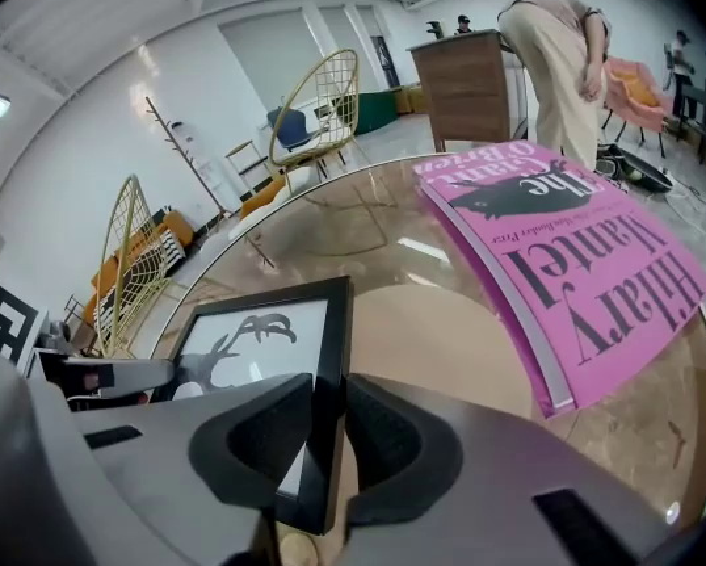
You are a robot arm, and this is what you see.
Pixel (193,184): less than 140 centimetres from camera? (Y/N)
N
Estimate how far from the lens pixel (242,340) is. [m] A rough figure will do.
0.12 metres
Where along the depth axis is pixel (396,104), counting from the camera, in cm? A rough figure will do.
292 centimetres
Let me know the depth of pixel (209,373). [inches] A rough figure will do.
4 inches
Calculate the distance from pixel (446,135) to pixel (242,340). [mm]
1416 millimetres
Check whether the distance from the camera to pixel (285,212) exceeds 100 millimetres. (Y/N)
Y
